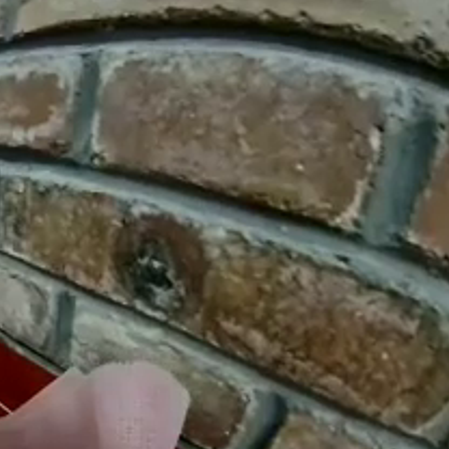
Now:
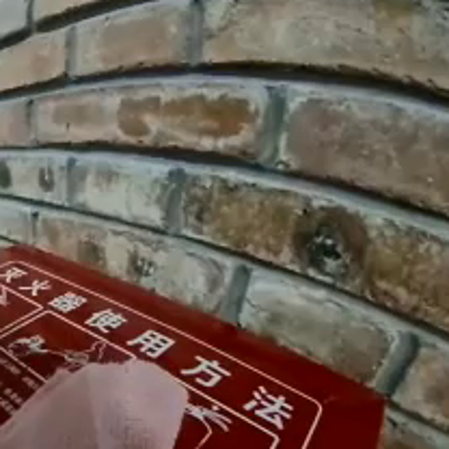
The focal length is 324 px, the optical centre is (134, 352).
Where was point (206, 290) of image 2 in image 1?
[33, 321]
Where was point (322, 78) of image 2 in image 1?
[149, 32]
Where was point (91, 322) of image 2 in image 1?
out of view
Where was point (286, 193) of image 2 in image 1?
[100, 197]
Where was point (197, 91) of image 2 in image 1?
[7, 71]
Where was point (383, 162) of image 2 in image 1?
[225, 144]
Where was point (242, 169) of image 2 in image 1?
[57, 166]
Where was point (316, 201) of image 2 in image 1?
[136, 208]
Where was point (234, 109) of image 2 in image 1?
[43, 88]
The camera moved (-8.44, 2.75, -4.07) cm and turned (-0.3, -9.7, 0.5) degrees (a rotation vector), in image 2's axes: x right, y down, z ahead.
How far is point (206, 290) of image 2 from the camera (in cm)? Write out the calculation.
In image 1: (33, 321)
Lens distortion: small
Corrected for the turn = (33, 321) rotated by (0.3, 9.7, -0.5) degrees = (90, 321)
Disparity in x = 90 - 206 = -116 px
Pixels from centre = 90 - 134 = -44 px
Depth = (focal length × move right - pixels from centre × move ahead) / disparity = (324 × (-8.44) - (-44) × (-4.07)) / (-116) = (-2734.56 - 179.08) / (-116) = -2913.64 / (-116) = 25.1 cm
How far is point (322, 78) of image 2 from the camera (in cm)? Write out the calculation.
In image 1: (149, 32)
Lens distortion: too large to triangulate
Depth ≈ 13.1 cm
